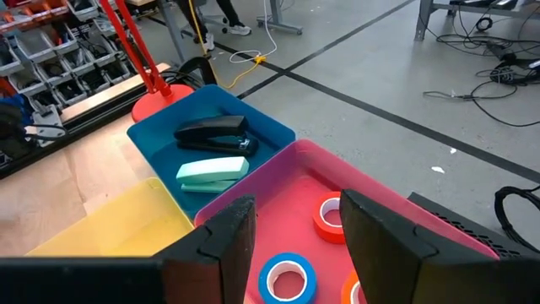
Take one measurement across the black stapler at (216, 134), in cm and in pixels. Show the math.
Actual size ~ 6.1 cm
Endpoints: (216, 116), (216, 150)
Apparent size = 150 - 116 = 34 px
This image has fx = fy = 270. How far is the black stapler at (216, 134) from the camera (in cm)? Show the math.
Depth = focal length * actual size / apparent size = 270 * 6.1 / 34 = 48.4 cm
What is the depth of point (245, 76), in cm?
243.9
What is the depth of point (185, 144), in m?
0.505
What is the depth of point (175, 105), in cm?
50.9
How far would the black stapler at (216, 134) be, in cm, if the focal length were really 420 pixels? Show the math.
Depth = focal length * actual size / apparent size = 420 * 6.1 / 34 = 75.4 cm
